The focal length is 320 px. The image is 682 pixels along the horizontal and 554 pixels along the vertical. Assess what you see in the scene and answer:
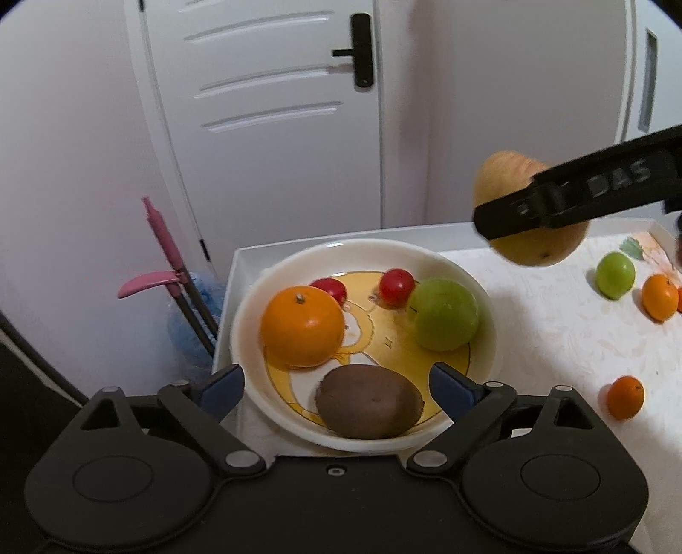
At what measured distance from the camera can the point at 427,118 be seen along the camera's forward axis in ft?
3.273

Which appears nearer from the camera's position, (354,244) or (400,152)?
(354,244)

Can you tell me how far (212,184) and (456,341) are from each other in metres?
1.116

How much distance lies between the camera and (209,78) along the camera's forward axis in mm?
809

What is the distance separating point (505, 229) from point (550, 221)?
0.121ft

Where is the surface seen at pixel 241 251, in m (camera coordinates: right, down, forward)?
(-0.091, -0.042, 0.293)

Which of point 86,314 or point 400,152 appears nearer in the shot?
point 86,314

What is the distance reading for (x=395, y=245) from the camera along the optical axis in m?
0.291

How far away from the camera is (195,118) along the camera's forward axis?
894mm

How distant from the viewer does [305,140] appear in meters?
1.020

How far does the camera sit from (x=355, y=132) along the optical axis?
1.018 metres

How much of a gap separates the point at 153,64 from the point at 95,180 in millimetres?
497

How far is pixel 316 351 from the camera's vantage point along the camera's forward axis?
20.7 centimetres

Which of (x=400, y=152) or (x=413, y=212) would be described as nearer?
(x=400, y=152)

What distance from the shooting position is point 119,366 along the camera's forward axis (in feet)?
2.149

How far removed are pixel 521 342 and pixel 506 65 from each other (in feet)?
2.164

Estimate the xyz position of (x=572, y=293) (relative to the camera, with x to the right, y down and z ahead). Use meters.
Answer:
(0.252, -0.002, 0.273)
